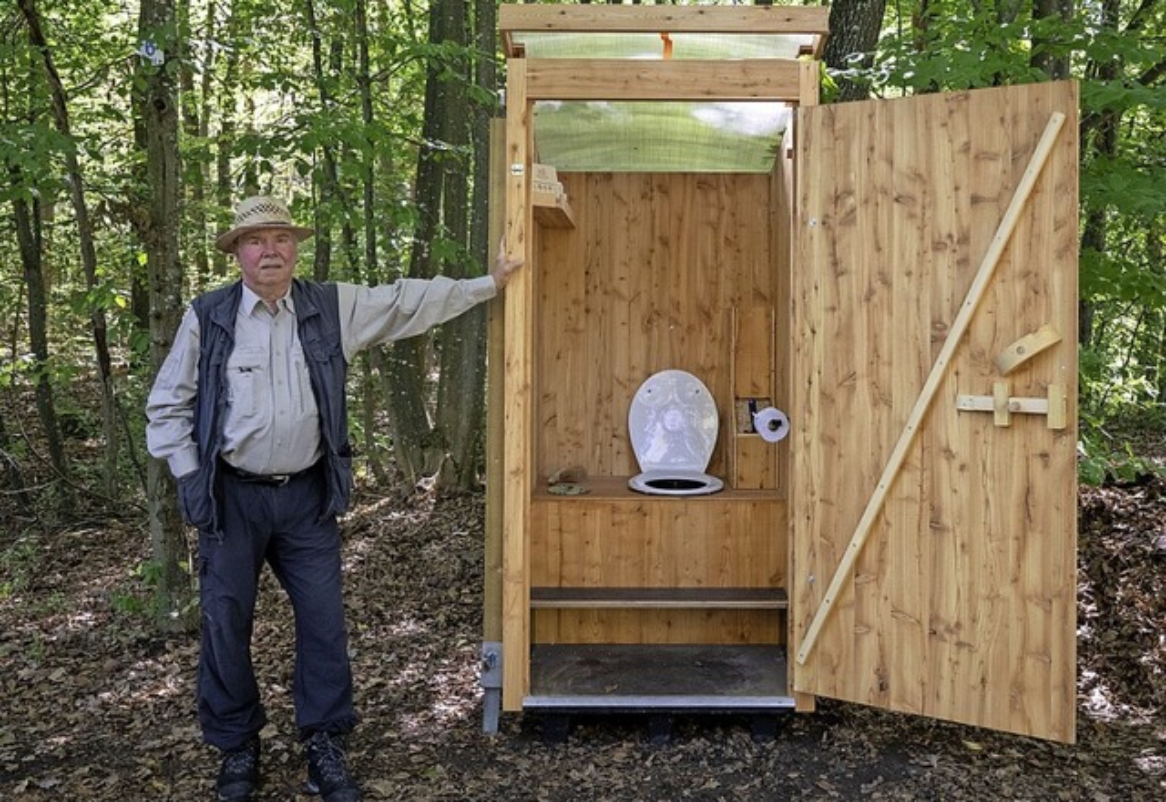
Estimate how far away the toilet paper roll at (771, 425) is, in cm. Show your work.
Endpoints: (771, 406), (771, 443)
Real size ≈ 15.3 cm
Apparent size = 443 − 406 = 37 px
Focal length ≈ 1100 px
Distance = focal length × real size / apparent size = 1100 × 15.3 / 37 = 454.9 cm
